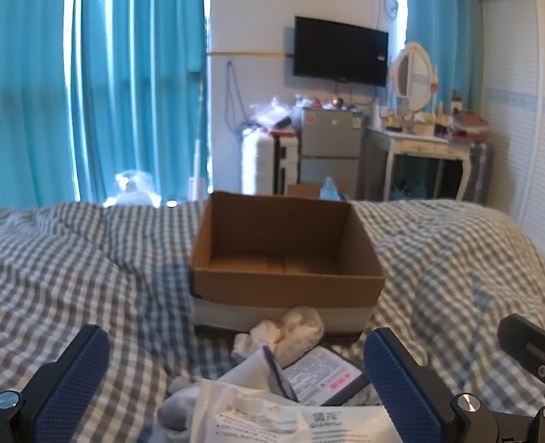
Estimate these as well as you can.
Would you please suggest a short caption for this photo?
Open box in a bedroom

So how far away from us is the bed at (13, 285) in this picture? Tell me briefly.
Around 35.6 centimeters.

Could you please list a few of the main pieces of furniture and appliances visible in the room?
Bed, television, fridge, dressing table

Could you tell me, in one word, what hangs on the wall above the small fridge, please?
Television

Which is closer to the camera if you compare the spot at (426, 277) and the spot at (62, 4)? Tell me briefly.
The spot at (426, 277), it seems.

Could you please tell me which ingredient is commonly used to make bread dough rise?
Yeast

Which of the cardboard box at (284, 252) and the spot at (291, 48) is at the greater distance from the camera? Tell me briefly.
Looks like the spot at (291, 48).

